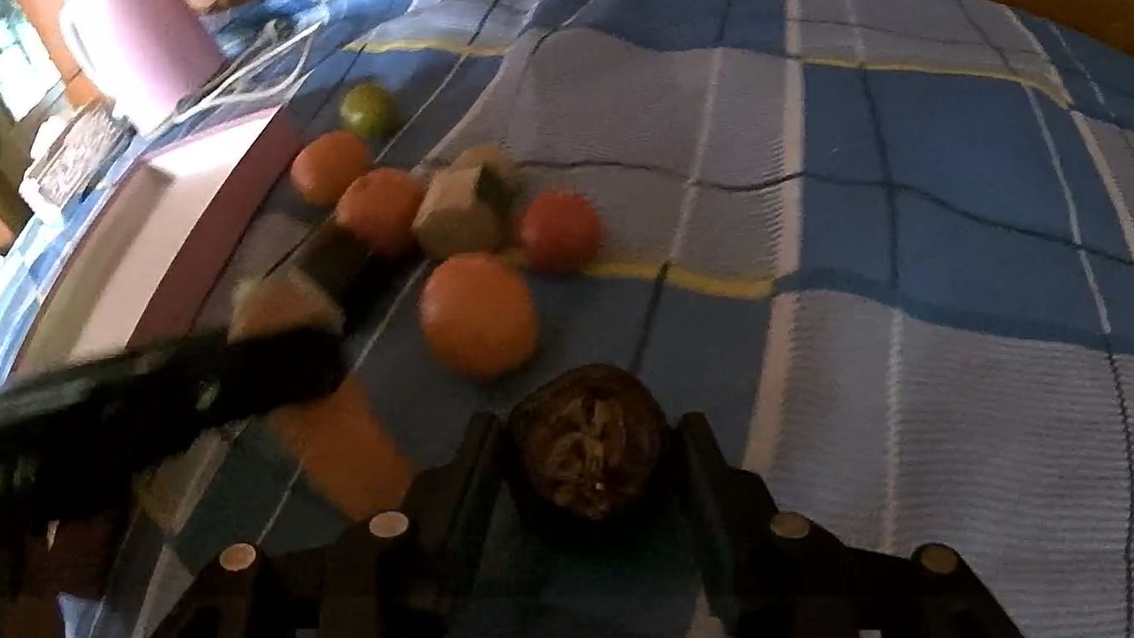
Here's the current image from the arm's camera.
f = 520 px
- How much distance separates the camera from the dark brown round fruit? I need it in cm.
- about 10.3 cm
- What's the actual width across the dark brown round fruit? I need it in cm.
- about 3.3 cm
